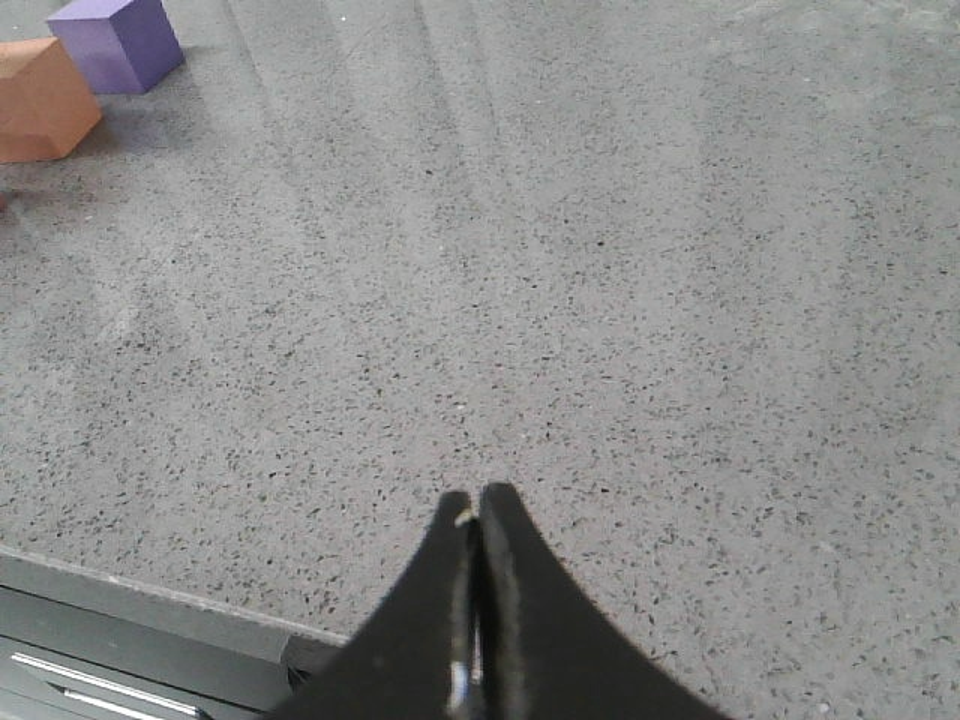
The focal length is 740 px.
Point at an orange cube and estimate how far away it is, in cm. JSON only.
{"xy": [48, 104], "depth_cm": 50.9}
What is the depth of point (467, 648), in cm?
7.5
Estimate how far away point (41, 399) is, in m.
0.349
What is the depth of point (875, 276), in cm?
32.7
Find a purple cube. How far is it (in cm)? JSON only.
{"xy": [122, 44], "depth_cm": 56.0}
